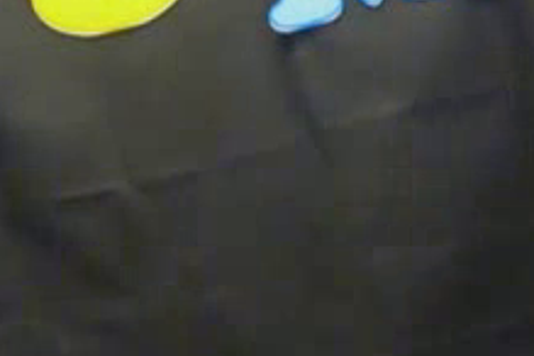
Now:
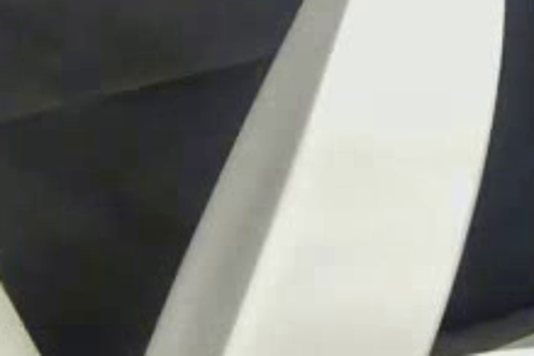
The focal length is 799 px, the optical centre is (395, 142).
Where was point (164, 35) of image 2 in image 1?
[262, 350]
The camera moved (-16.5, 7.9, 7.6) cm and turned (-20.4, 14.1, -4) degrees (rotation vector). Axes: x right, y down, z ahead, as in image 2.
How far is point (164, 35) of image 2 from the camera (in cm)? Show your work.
In image 1: (262, 350)
Lens distortion: too large to triangulate
Estimated depth: about 92.5 cm
